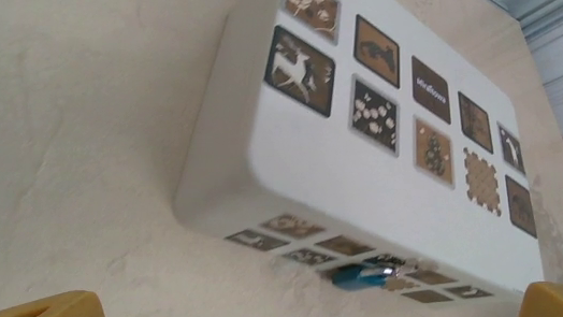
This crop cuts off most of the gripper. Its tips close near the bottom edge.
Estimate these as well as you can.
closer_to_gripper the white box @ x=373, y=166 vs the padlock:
The white box.
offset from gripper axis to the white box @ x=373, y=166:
Right: 3.4 cm, down: 2.9 cm.
